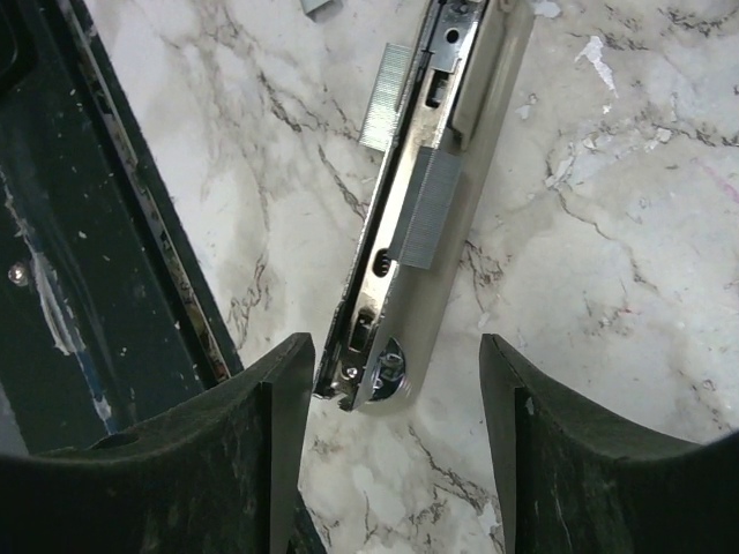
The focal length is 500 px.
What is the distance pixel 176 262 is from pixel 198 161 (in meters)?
0.047

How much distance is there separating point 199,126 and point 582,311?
0.173m

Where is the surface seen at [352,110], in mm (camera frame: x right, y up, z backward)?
(-6, 63, -190)

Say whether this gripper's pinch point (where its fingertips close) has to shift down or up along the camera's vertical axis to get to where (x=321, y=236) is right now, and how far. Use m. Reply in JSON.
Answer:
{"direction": "up", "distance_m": 0.036}

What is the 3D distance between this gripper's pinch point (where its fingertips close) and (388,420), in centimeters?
5.7

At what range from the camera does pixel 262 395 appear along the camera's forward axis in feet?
0.331

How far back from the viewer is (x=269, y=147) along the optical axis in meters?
0.207

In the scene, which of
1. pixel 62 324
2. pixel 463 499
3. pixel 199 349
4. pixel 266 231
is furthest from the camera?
pixel 62 324

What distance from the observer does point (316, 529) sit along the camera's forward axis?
0.693 feet

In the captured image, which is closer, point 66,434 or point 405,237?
point 405,237

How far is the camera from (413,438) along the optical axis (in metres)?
0.189

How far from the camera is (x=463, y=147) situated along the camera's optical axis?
15.7cm

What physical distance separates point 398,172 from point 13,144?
22.4 centimetres

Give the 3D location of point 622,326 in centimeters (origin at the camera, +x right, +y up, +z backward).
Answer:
(8.2, -1.6, -15.5)

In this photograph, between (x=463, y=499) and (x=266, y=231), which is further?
(x=266, y=231)

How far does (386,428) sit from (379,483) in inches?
0.90

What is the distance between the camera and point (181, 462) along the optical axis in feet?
0.221

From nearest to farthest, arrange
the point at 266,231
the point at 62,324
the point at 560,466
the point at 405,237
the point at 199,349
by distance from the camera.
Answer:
the point at 560,466 → the point at 405,237 → the point at 266,231 → the point at 199,349 → the point at 62,324

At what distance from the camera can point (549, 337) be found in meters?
0.165

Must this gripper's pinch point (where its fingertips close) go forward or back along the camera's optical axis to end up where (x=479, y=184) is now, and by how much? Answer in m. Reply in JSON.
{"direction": "forward", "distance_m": 0.020}

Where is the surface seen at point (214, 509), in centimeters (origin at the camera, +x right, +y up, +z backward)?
(-2.3, -3.5, -7.7)

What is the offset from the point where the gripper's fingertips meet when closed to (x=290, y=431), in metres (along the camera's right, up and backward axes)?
(-0.028, -0.017, 0.028)

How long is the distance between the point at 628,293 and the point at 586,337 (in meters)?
0.020

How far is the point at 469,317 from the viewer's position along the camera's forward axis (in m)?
0.177

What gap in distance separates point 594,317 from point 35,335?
269 mm

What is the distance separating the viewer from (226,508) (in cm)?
8.2
